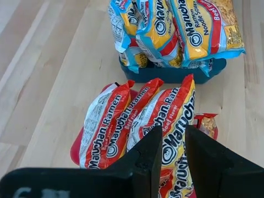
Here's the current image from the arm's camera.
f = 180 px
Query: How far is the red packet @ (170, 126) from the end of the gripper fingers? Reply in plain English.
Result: About 7.7 cm.
